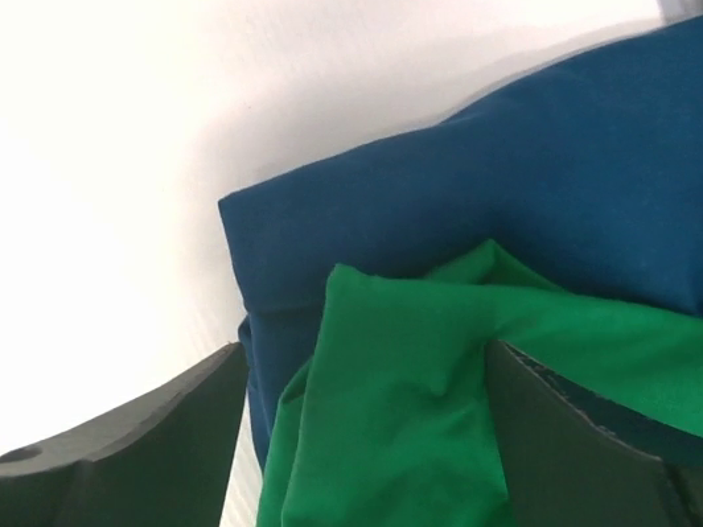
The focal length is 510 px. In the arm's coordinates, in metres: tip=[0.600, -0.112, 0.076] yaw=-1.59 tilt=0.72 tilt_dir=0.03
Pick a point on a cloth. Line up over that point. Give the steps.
Cloth: at (386, 507)
Where the gripper would land: (362, 354)
Offset right in the image ≈ 0.007 m
Offset up in the image ≈ -0.043 m
Image right, in the arm's axes = (cos(yaw), sin(yaw)) = (cos(-1.59), sin(-1.59)) = (-0.019, -1.000)
Image up, in the arm's axes = (-sin(yaw), cos(yaw)) = (1.000, -0.019)
Move = offset right * image right + offset up * image up = 0.007 * (-0.019, -1.000) + (-0.043) * (1.000, -0.019) = (-0.043, -0.006) m
New position = tip + move = (0.600, -0.112) + (-0.043, -0.006) = (0.557, -0.118) m
Distance to move = sqrt((-0.043)^2 + (-0.006)^2) = 0.043 m
Lined up before moving (within 0.02 m)? 0.043 >= 0.02, so no
